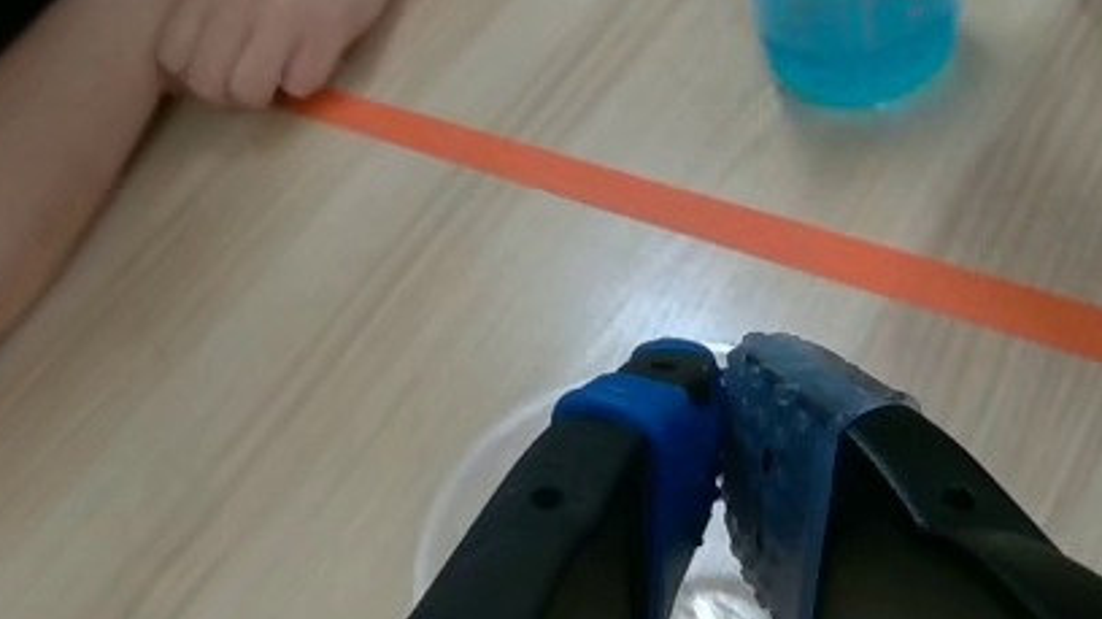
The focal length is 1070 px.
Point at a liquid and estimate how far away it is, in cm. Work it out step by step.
Position in the image: (854, 9)
Edges: (763, 37), (958, 5)
Size in the image = √((958 − 763)² + (37 − 5)²) = 198 px
Physical size ≈ 7.0 cm
Depth = focal length × physical size ÷ size in the image = 1070 × 7.0 ÷ 198 = 37.8 cm
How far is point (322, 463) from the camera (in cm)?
37.7
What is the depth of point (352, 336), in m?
0.409
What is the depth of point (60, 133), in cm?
45.4
